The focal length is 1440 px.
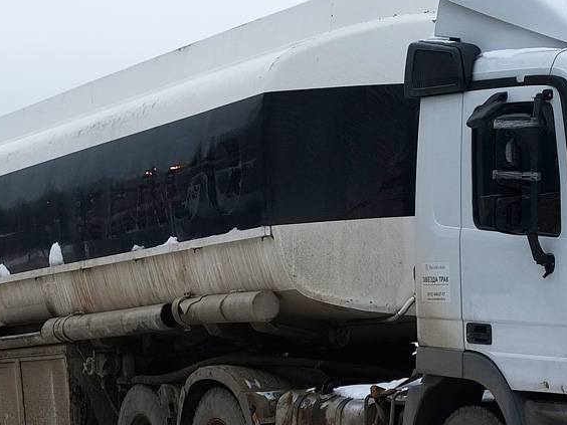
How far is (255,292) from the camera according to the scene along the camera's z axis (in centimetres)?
1011

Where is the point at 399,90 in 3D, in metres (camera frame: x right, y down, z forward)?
(0.79, -0.83, 9.76)

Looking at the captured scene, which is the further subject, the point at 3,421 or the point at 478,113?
the point at 3,421

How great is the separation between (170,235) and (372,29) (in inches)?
99.0

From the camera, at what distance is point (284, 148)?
977cm

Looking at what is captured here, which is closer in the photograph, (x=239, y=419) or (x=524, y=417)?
(x=524, y=417)

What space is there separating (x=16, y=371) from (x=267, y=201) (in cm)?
572

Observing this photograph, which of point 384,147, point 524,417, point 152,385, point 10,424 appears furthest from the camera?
point 10,424

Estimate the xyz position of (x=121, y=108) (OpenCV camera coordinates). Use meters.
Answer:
(-1.39, -0.90, 12.56)

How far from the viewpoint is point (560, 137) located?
7546mm

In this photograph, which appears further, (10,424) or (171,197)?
(10,424)

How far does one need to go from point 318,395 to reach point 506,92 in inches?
124

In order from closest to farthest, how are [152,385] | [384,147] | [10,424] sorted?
[384,147], [152,385], [10,424]

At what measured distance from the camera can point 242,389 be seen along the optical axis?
10611mm

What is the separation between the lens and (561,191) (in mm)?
7523

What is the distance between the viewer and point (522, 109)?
25.6ft

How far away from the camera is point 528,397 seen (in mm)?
7891

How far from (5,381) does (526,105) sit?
28.2ft

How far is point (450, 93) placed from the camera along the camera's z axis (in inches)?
337

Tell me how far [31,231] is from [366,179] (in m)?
5.11

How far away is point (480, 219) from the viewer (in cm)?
818

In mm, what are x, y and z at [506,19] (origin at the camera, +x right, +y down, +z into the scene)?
(1305, -1135, 8410)

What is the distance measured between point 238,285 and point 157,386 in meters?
2.15
